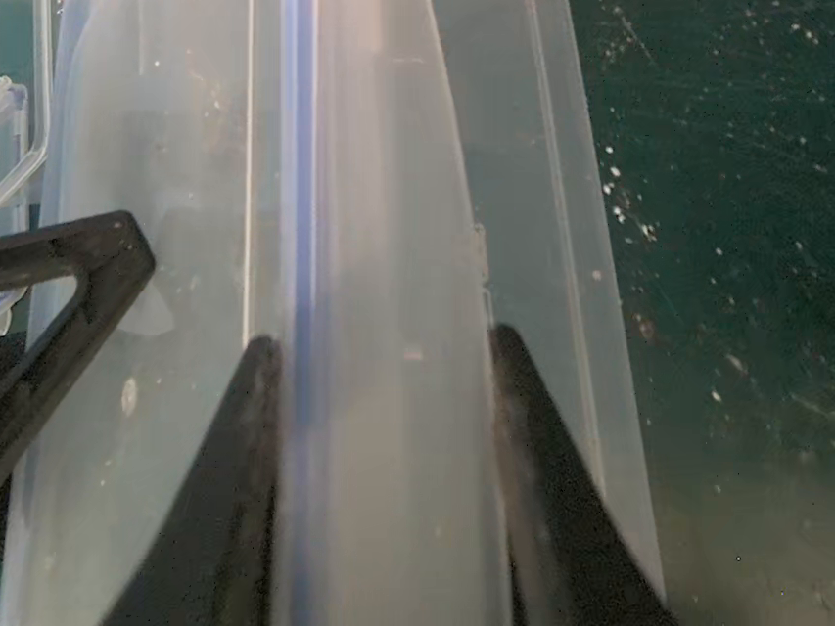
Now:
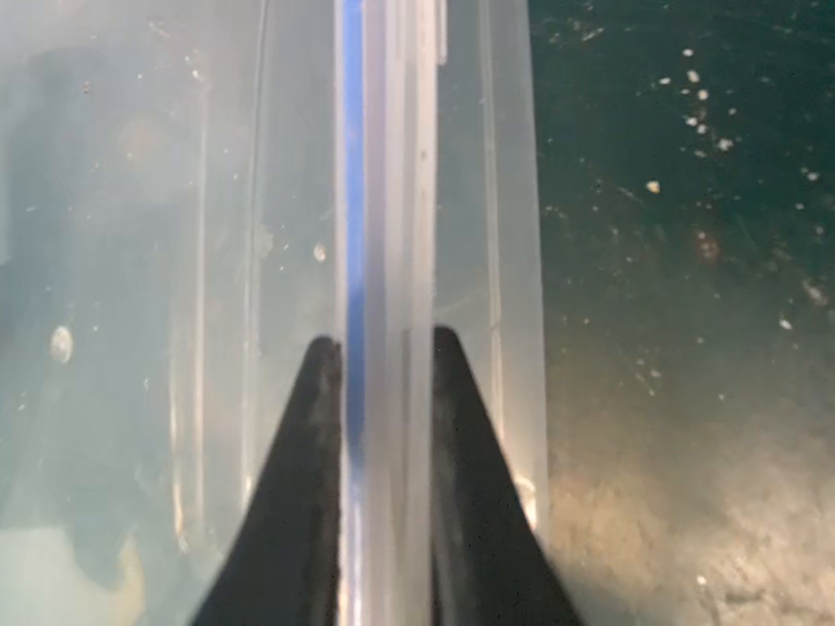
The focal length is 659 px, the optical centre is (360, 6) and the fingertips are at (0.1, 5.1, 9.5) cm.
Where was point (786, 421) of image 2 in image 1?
[730, 498]
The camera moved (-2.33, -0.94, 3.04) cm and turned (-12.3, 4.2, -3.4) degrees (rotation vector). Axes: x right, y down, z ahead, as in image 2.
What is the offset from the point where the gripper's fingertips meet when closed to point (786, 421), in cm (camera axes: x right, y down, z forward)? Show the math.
Match in image 1: (730, 498)
Lens distortion: small
With the camera's turn undone = (730, 498) rotated by (12.3, -4.2, 3.4) degrees = (608, 310)
Parallax in x = 608 - 786 = -178 px
Pixels from centre = 608 - 360 = 248 px
Depth = (focal length × move right - pixels from centre × move ahead) / parallax = (659 × (-2.33) - 248 × 3.04) / (-178) = (-1535.47 - 753.92) / (-178) = -2289.39 / (-178) = 12.9 cm
Right of the camera ≈ 8.3 cm
Down from the camera ≈ 7.6 cm
Offset = (right, down, depth) - fingertips = (8.3, 7.6, 12.9) - (0.1, 5.1, 9.5) = (8.2, 2.5, 3.4) cm
Would the fingertips close on that exact spot? no
